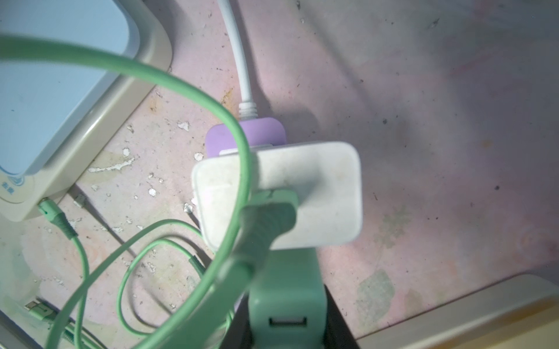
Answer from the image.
The estimated distance from the surface at x=76, y=151 to the surface at x=338, y=222 is 17.6 centimetres.
Seen from the camera, the surface at x=454, y=99 lies at a depth of 13.8 centimetres.
Relative to the camera, the surface at x=362, y=89 sits at a depth of 14.0 centimetres.
